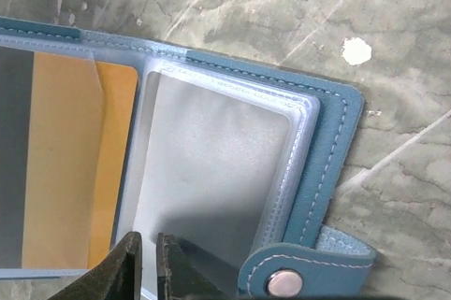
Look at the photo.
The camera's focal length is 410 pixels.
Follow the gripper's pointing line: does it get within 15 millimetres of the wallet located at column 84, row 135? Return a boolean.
False

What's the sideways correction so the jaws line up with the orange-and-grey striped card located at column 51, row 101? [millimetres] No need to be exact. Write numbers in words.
Thirty-three millimetres left

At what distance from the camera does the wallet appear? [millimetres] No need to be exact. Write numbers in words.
One hundred forty-seven millimetres

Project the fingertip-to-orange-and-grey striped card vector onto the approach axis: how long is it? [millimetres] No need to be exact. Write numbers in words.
Thirty-one millimetres

